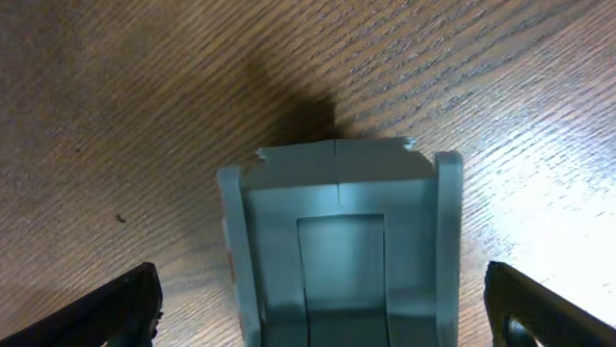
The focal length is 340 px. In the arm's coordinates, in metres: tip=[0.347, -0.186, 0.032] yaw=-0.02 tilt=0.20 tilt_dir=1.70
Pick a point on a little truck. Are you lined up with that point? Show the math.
Little truck: at (338, 244)
Going straight down, the gripper lands at: (313, 282)
Offset right in the picture ≈ 0.007 m
Offset up in the picture ≈ 0.022 m
Picture right, in the arm's axes = (cos(yaw), sin(yaw)) = (cos(-0.02), sin(-0.02)) = (1.000, -0.020)
Picture up, in the arm's axes = (-sin(yaw), cos(yaw)) = (0.020, 1.000)
Move = offset right * picture right + offset up * picture up = 0.007 * (1.000, -0.020) + 0.022 * (0.020, 1.000) = (0.007, 0.022) m
New position = tip + move = (0.347, -0.186) + (0.007, 0.022) = (0.354, -0.164) m
Distance to move = sqrt(0.007^2 + 0.022^2) = 0.023 m
Lined up (within 0.02 m)? 0.023 >= 0.02, so no
